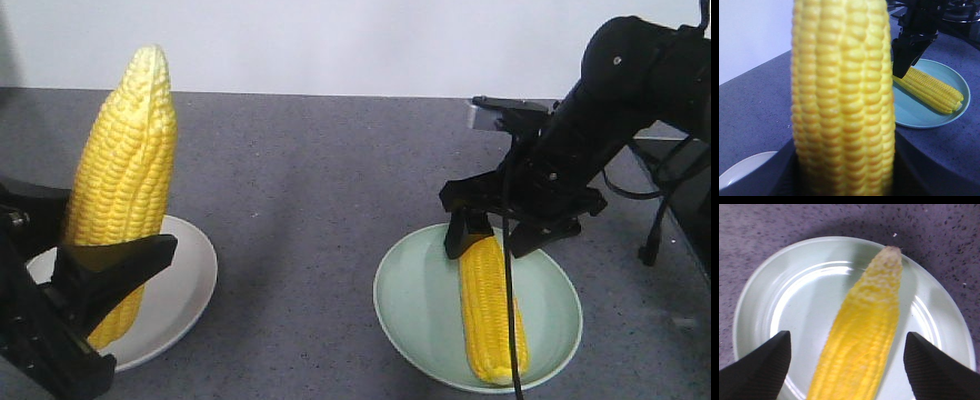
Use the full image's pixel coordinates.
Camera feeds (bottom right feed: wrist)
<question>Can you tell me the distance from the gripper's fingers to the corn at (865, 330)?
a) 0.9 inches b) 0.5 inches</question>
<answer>b</answer>
